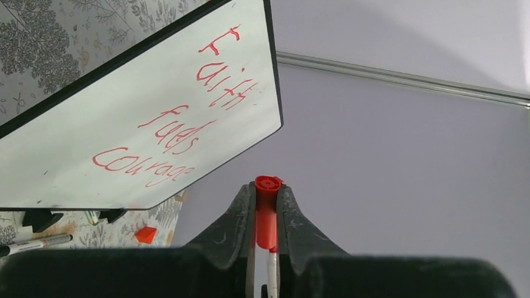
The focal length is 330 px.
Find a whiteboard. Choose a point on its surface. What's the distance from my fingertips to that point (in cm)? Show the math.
Where the fingertips would meet: at (264, 183), depth: about 14.9 cm
Whiteboard: at (174, 108), depth: about 31.4 cm
Forward = object depth - fingertip depth = 31.4 - 14.9 = 16.5 cm
Right of the fingertips: about -8.9 cm
Down from the fingertips: about -5.2 cm
Total distance = sqrt(forward^2 + right^2 + down^2) = sqrt(16.5^2 + (-8.9)^2 + (-5.2)^2) = 19.5 cm
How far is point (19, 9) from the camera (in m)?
0.299
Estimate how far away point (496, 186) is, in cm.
91.3
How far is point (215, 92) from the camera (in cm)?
33.5
